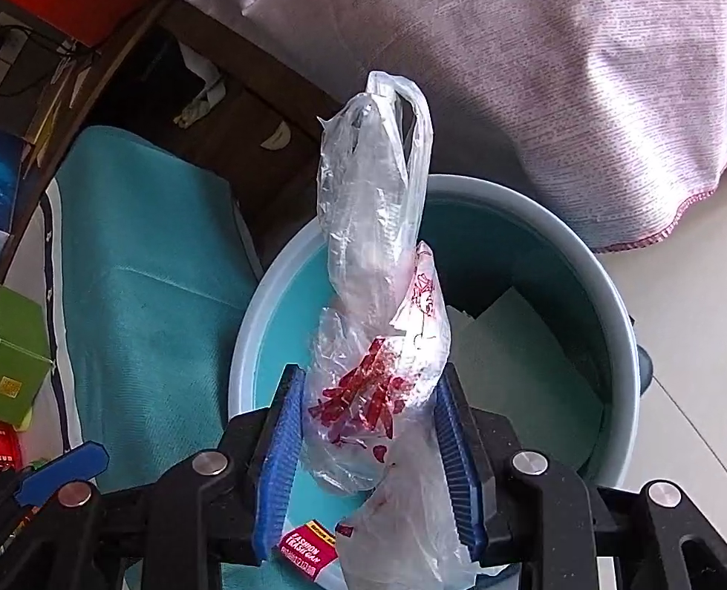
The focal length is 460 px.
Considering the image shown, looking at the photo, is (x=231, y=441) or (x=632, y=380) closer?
(x=231, y=441)

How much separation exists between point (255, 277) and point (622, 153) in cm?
38.4

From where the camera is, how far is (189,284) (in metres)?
0.369

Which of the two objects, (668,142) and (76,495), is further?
(668,142)

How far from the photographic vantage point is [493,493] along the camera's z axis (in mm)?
72

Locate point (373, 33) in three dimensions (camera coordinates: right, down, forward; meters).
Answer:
(0.006, -0.162, 0.250)

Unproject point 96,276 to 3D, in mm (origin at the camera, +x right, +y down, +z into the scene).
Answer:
(-214, -12, 321)

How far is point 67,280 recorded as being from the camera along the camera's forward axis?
1.186 ft

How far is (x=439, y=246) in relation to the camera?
29.2 centimetres

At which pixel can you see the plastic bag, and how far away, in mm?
(377, 262), 114 mm

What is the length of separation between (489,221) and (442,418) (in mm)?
151

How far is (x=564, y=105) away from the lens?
0.609 ft

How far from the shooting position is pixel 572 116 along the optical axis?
0.185m

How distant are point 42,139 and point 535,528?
2.334 feet

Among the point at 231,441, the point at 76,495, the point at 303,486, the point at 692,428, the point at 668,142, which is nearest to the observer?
the point at 76,495

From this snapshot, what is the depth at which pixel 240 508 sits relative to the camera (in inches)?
2.81

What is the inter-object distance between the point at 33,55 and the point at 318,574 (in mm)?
945

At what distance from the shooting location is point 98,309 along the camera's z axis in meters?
0.307
